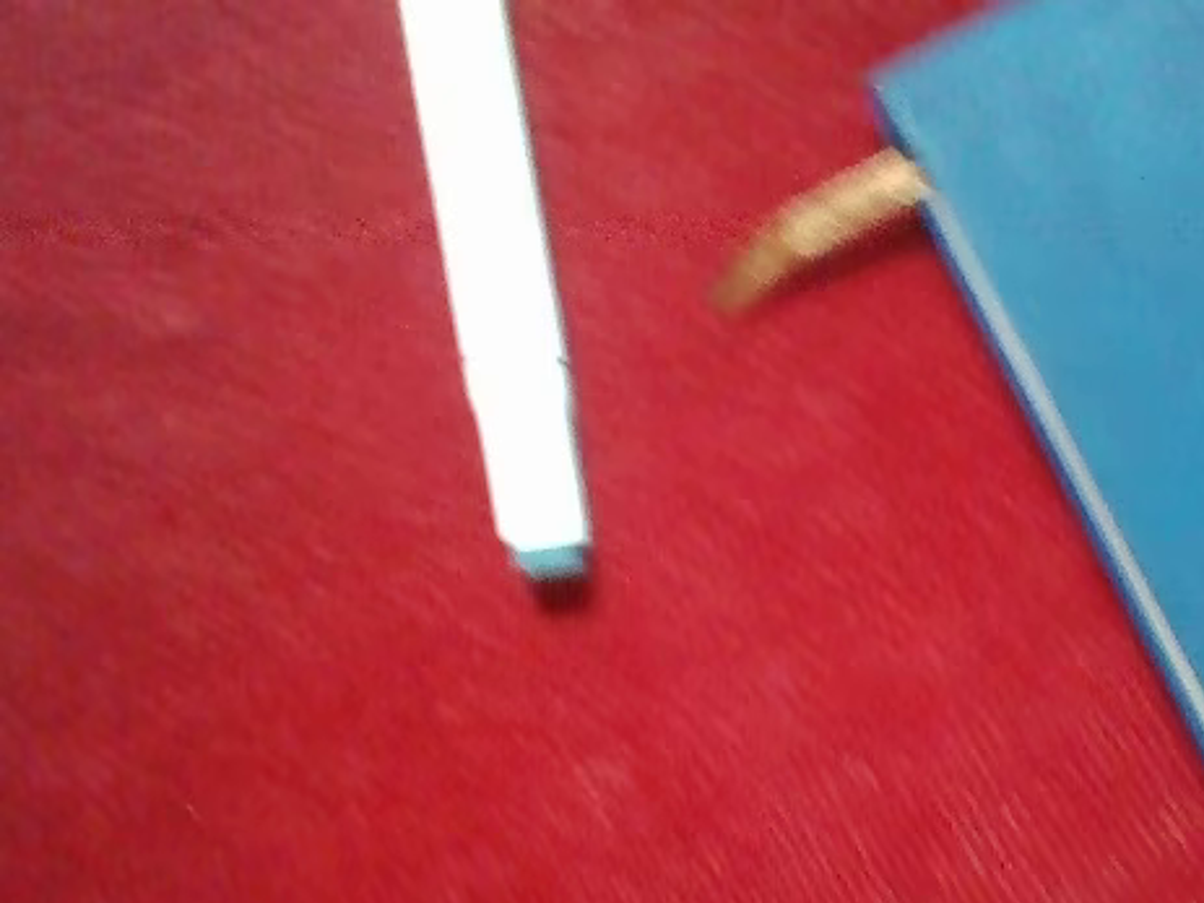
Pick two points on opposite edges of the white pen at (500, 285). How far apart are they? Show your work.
True size ≈ 1.9 cm
Edge pixels: (448, 295), (552, 276)
Apparent size = sqrt((552 - 448)^2 + (295 - 276)^2) = 106 px
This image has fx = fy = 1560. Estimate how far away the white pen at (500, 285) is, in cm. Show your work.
Distance = focal length * true size / apparent size = 1560 * 1.9 / 106 = 28.0 cm
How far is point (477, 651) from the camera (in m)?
0.28
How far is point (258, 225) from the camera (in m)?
0.29
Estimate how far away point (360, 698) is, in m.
0.28
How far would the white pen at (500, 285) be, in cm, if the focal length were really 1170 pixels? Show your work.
Distance = focal length * true size / apparent size = 1170 * 1.9 / 106 = 21.0 cm
